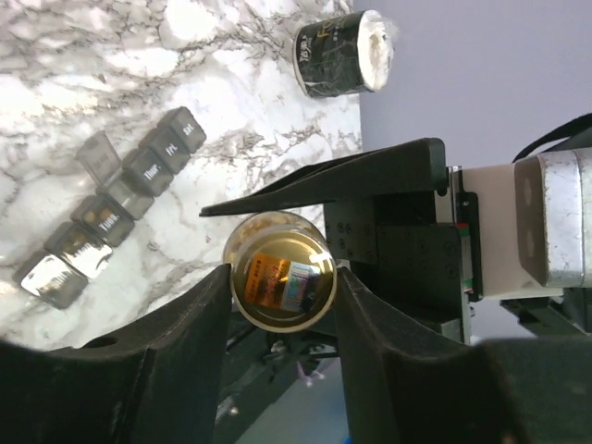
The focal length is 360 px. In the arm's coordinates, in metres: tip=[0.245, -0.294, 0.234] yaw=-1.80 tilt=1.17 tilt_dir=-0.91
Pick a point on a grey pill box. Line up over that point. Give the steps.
Grey pill box: at (46, 277)
Where the gripper would land: (62, 241)
Gap right in the picture: about -0.011 m
Gap up in the picture: about -0.024 m
Picture right, in the arm's axes = (cos(yaw), sin(yaw)) = (cos(-1.80), sin(-1.80)) = (-0.227, -0.974)
Picture up, in the arm's axes = (-sin(yaw), cos(yaw)) = (0.974, -0.227)
Move = gap right * picture right + gap up * picture up = -0.011 * (-0.227, -0.974) + (-0.024) * (0.974, -0.227) = (-0.021, 0.016) m
New position = tip + move = (0.245, -0.294) + (-0.021, 0.016) = (0.224, -0.278) m
Distance to move = sqrt((-0.021)^2 + 0.016^2) = 0.026 m
Lined up before moving (within 0.02 m)? 0.026 >= 0.02, so no
